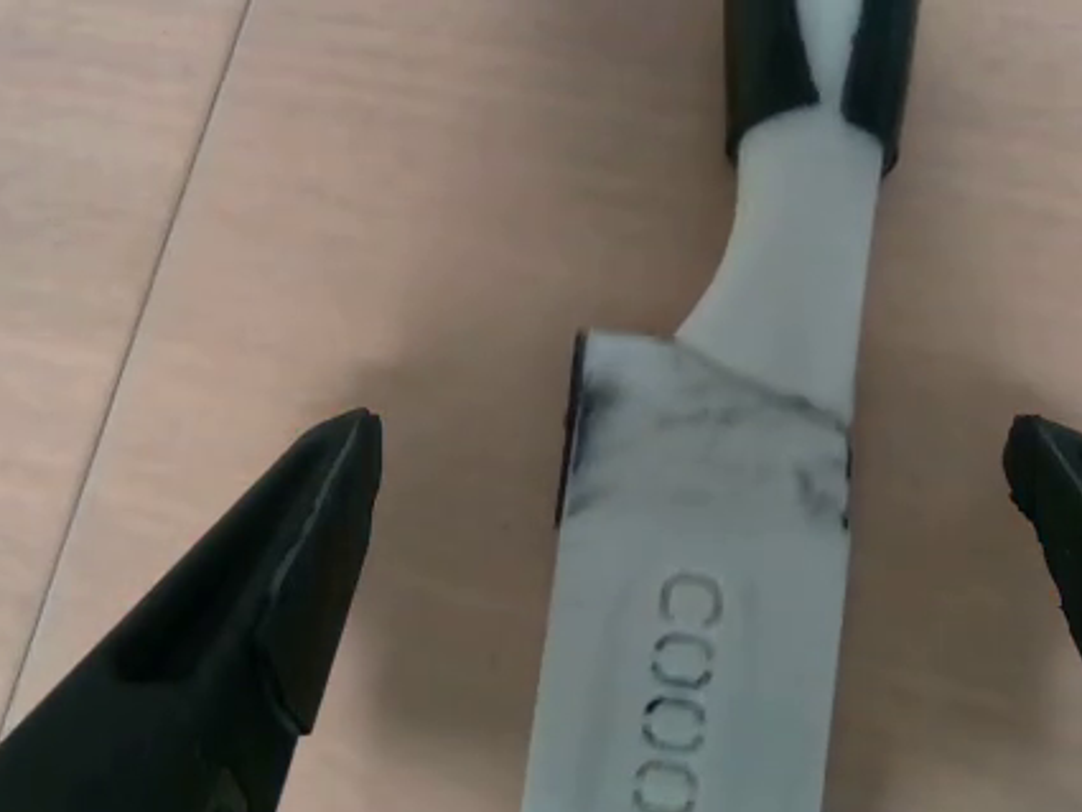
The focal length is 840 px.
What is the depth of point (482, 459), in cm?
13.6
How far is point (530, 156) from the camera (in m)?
0.142
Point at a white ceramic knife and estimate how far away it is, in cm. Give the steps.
Pixel: (678, 749)
Edges: (569, 429), (849, 463)
Apparent size = sqrt((849 - 569)^2 + (463 - 429)^2) = 282 px
Real size: about 4.0 cm
Depth = focal length * real size / apparent size = 840 * 4.0 / 282 = 11.9 cm
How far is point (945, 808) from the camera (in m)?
0.127
